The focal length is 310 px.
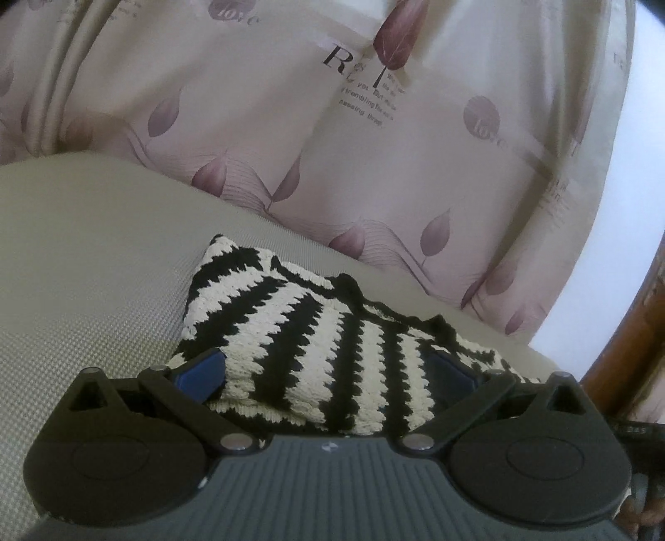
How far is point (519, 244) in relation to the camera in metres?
0.51

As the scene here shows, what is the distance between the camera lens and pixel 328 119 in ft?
1.36

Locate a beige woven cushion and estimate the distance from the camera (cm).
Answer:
(92, 266), 19.1 cm

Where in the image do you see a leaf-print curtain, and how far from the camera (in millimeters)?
(333,146), 441 millimeters

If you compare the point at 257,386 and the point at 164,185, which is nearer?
the point at 257,386

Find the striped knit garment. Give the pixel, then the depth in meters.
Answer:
(316, 333), 0.229 meters

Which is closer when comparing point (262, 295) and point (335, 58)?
point (262, 295)

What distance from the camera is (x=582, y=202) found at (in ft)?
1.59

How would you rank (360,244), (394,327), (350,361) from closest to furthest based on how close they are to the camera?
(350,361), (394,327), (360,244)

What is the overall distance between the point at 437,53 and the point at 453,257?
368 millimetres

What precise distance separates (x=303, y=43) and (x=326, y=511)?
21.21 inches

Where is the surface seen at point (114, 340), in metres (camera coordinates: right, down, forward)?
(-0.130, 0.039, 0.153)

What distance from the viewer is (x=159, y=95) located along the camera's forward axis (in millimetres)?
405

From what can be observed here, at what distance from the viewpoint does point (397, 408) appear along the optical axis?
0.639 feet

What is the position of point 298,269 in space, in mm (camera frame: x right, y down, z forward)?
(-35, -8, 351)

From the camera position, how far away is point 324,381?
186 mm

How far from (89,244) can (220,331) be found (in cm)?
15.6

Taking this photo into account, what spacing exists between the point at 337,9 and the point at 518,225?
1.670ft

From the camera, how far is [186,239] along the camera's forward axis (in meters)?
0.31

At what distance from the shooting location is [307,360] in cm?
19.6
